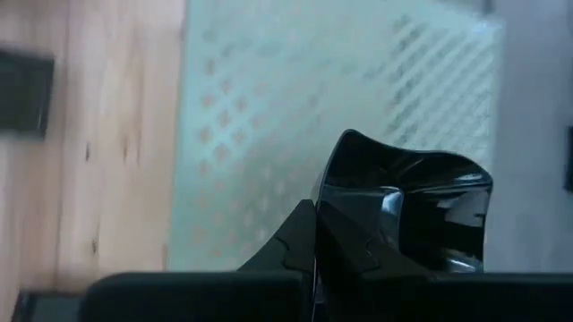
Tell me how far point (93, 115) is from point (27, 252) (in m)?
0.114

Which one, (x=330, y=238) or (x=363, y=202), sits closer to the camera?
(x=330, y=238)

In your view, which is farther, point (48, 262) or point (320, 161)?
point (48, 262)

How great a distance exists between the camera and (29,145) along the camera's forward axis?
21.5cm

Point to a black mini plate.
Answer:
(412, 210)

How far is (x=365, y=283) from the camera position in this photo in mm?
55

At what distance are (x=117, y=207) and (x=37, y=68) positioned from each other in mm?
119

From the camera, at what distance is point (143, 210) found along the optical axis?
0.246m

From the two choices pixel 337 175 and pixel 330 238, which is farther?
pixel 337 175

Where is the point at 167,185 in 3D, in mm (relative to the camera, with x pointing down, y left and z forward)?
(19, 103, 252)

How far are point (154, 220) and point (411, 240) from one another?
0.216m

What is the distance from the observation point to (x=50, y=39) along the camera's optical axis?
0.710 feet

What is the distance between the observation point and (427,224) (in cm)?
10.7

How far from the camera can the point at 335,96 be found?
0.639ft

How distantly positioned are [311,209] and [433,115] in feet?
0.580

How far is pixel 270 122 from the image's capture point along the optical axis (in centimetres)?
17.7

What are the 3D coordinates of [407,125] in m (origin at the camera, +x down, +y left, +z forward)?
(-0.029, -0.091, 0.216)

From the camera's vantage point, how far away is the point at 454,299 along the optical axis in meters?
0.035
